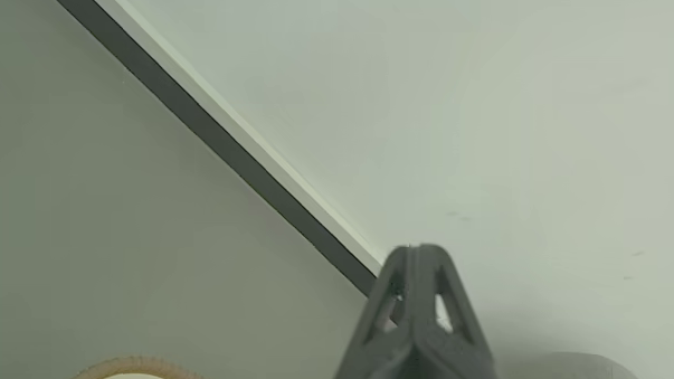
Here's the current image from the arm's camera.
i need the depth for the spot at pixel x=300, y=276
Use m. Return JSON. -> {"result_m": 0.761}
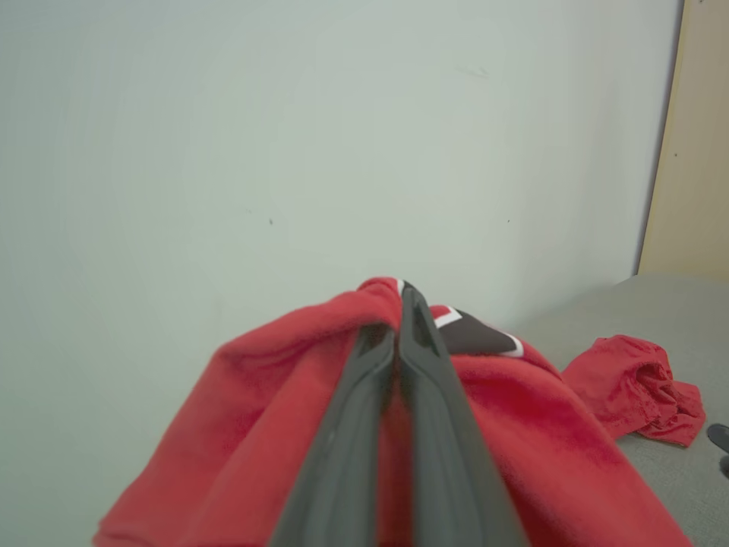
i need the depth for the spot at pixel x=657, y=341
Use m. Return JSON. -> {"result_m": 0.645}
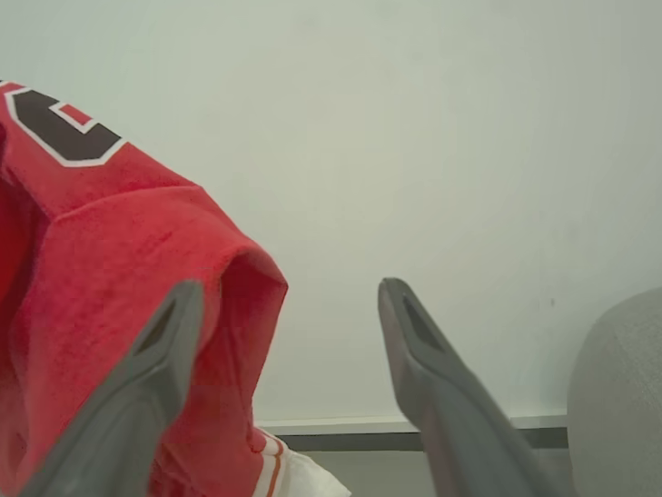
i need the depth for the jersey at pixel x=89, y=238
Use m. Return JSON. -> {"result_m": 0.142}
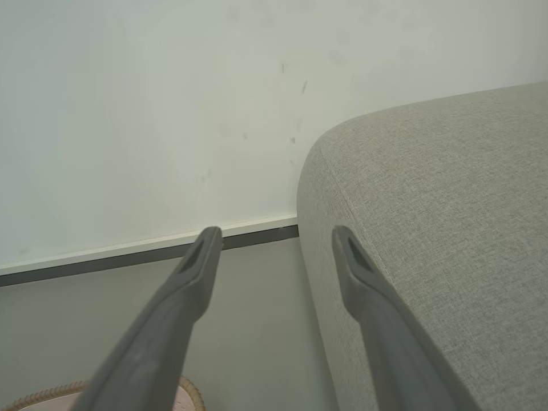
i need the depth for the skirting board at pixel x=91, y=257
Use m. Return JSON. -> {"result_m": 0.664}
